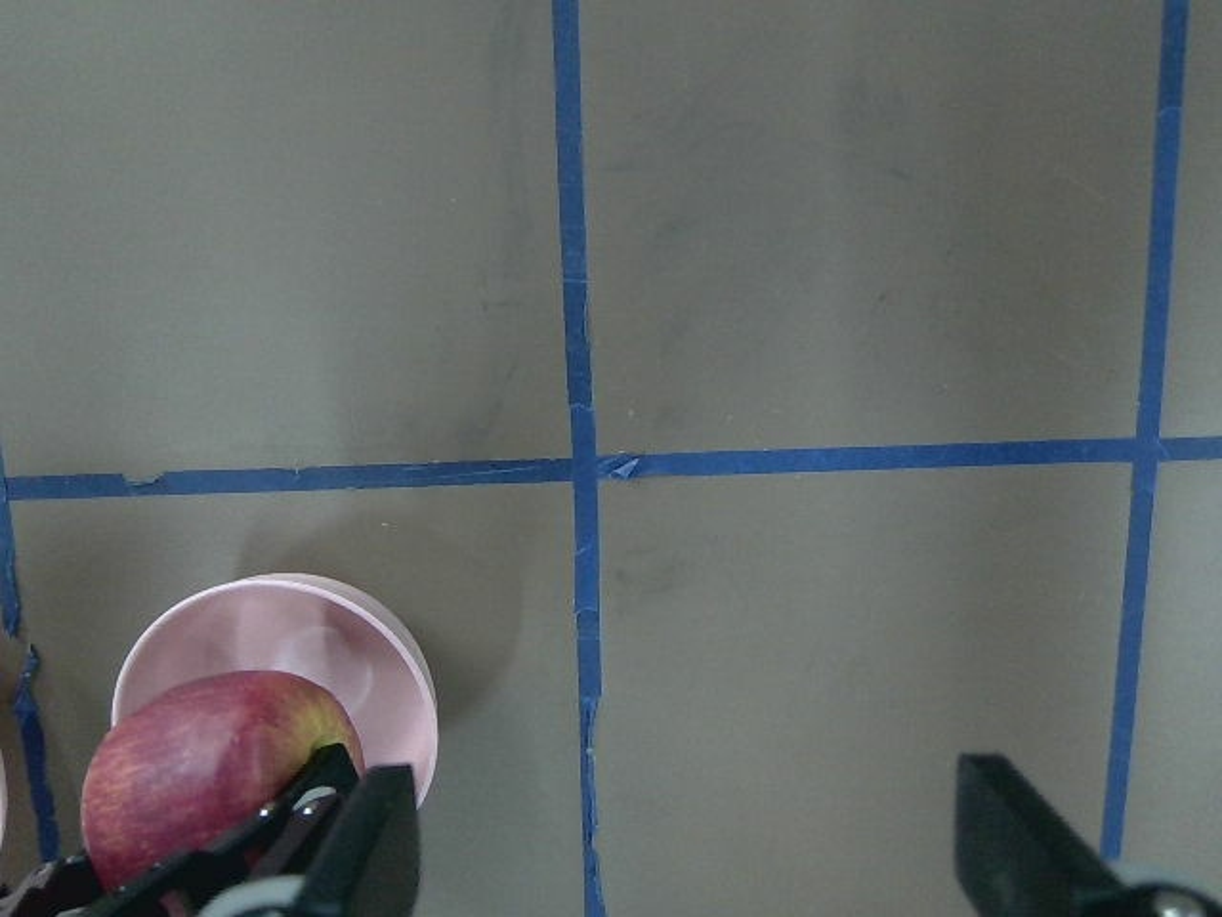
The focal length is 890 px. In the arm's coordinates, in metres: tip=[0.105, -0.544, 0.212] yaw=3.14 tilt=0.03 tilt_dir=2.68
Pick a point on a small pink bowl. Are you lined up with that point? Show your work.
Small pink bowl: at (308, 625)
Spot straight below the gripper: (635, 542)
Gap right in the picture ≈ -0.138 m
Gap up in the picture ≈ -0.032 m
Picture right, in the arm's axes = (cos(yaw), sin(yaw)) = (cos(3.14), sin(3.14)) = (-1.000, 0.002)
Picture up, in the arm's axes = (-sin(yaw), cos(yaw)) = (-0.002, -1.000)
Move = gap right · picture right + gap up · picture up = -0.138 · (-1.000, 0.002) + (-0.032) · (-0.002, -1.000) = (0.138, 0.032) m
Target = tip + move = (0.105, -0.544) + (0.138, 0.032) = (0.243, -0.512) m
Length of the move = √(0.138² + 0.032²) = 0.142 m
Lined up (within 0.02 m)? 0.142 ≥ 0.02, so no
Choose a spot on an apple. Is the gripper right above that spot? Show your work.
Apple: at (184, 768)
Spot straight below the gripper: (635, 542)
Gap right in the picture ≈ -0.139 m
Gap up in the picture ≈ -0.042 m
Picture right, in the arm's axes = (cos(yaw), sin(yaw)) = (cos(3.14), sin(3.14)) = (-1.000, 0.002)
Picture up, in the arm's axes = (-sin(yaw), cos(yaw)) = (-0.002, -1.000)
Move = gap right · picture right + gap up · picture up = -0.139 · (-1.000, 0.002) + (-0.042) · (-0.002, -1.000) = (0.139, 0.042) m
Target = tip + move = (0.105, -0.544) + (0.139, 0.042) = (0.244, -0.502) m
Length of the move = √(0.139² + 0.042²) = 0.145 m
Lined up (within 0.02 m)? 0.145 ≥ 0.02, so no
